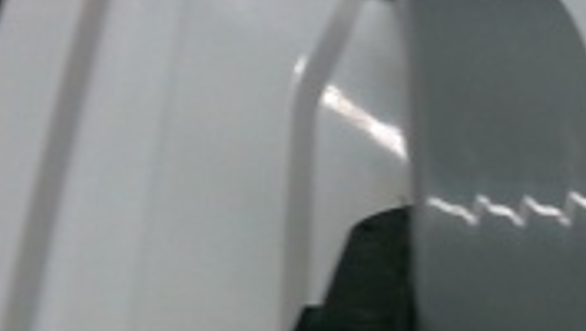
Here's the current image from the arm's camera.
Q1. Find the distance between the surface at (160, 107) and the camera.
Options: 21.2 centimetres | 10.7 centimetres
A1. 21.2 centimetres

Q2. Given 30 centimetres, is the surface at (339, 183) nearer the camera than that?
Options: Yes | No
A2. Yes

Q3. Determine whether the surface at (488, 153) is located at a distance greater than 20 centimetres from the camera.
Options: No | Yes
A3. No

